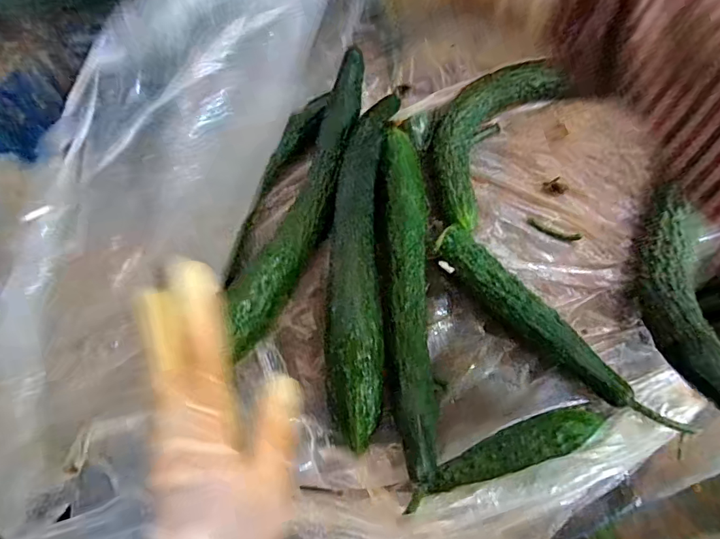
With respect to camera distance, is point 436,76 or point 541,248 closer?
point 541,248

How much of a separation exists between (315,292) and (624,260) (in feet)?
0.814

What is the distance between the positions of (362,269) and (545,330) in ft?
0.452

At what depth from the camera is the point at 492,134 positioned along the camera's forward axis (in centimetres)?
42.3

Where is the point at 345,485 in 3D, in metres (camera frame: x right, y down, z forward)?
(-0.010, 0.142, 0.305)

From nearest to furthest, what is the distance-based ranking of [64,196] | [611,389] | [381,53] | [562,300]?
[64,196], [611,389], [562,300], [381,53]

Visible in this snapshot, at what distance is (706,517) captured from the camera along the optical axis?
1.460 ft

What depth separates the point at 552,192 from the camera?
39.8 cm

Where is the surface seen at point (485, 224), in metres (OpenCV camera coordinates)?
(0.105, -0.038, 0.388)

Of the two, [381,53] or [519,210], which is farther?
[381,53]

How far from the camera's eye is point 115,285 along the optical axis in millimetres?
240

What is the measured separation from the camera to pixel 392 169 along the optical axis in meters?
0.375

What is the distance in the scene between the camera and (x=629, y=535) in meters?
0.439

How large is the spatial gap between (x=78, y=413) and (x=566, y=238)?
0.367 meters

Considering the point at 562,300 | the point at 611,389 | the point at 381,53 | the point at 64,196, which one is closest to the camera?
the point at 64,196

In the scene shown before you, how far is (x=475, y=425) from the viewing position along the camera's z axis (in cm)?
31.5

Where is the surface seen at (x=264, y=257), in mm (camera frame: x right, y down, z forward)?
(-71, -9, 344)

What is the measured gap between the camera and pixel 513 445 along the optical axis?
300mm

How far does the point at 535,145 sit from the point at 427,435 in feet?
0.903

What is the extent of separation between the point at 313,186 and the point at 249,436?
0.214 metres

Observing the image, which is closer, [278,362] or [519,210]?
[278,362]

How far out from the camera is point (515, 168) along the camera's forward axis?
411 millimetres

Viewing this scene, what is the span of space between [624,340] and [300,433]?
0.250 metres
